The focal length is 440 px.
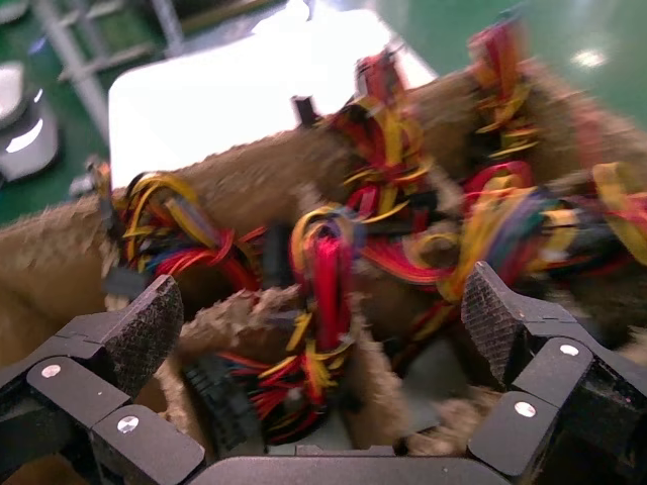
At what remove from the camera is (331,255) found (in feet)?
0.633

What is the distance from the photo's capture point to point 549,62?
1.756 meters

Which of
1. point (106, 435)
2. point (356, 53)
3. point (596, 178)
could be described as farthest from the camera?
point (356, 53)

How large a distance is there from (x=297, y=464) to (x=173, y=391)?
156 mm

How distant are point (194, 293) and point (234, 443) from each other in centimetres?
10.8

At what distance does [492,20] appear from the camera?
1.980m

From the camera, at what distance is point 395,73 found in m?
0.265

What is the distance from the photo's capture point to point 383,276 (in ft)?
0.831

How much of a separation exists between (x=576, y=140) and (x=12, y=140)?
1809 mm

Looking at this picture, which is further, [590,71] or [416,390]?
[590,71]

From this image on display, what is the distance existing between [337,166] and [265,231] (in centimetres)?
6.6

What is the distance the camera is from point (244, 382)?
0.778 ft

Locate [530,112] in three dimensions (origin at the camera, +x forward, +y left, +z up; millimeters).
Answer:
(304, -137, 86)

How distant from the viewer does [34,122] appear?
1.560m

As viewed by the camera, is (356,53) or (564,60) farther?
(564,60)

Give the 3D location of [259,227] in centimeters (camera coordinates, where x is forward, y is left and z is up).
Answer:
(30.4, 4.5, 1.0)

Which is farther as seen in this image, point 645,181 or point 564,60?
point 564,60

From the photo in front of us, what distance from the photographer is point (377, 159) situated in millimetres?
272

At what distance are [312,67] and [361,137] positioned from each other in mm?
552

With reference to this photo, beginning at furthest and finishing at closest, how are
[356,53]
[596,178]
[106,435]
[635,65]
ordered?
[635,65]
[356,53]
[596,178]
[106,435]

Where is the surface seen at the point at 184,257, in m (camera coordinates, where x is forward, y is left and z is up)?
(0.239, 0.077, -0.008)

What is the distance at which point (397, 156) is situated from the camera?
0.269 meters

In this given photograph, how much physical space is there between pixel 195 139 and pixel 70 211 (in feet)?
1.530
